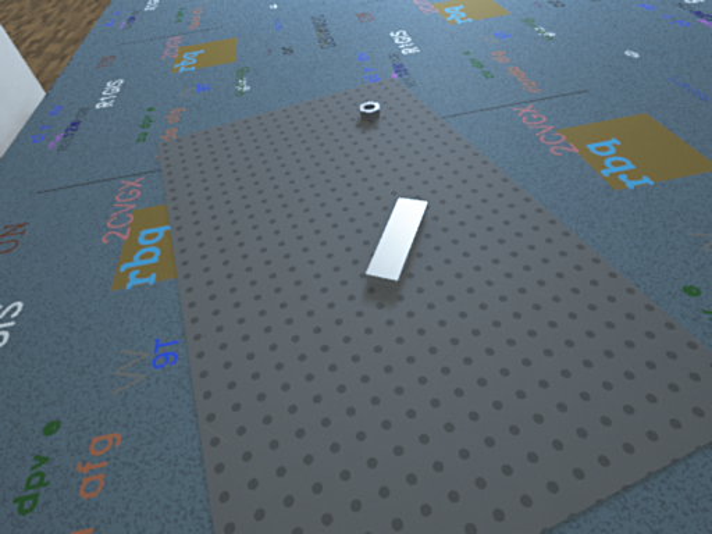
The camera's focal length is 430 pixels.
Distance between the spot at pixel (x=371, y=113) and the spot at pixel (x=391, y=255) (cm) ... 16.5 cm
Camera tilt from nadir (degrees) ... 43°
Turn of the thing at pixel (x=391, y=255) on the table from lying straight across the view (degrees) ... 70°
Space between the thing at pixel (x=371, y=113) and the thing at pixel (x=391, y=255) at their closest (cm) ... 11.4 cm
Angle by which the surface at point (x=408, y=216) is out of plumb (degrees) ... 90°
